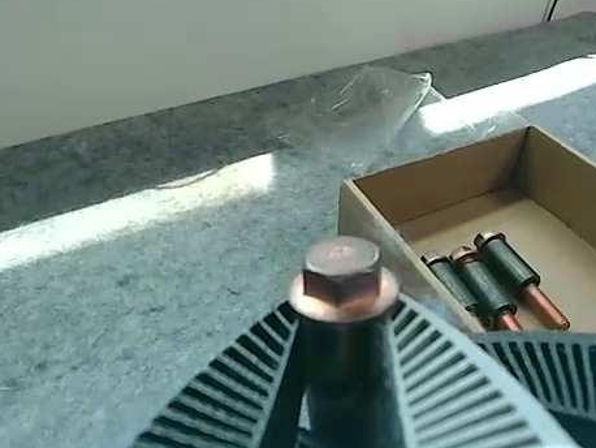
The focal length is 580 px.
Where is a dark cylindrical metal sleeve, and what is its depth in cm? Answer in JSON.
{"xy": [506, 265], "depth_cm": 34.0}
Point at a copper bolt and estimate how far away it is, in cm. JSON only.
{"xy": [342, 284], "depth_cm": 10.5}
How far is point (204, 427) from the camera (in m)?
0.08
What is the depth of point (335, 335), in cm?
10.7
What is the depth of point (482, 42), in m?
0.64
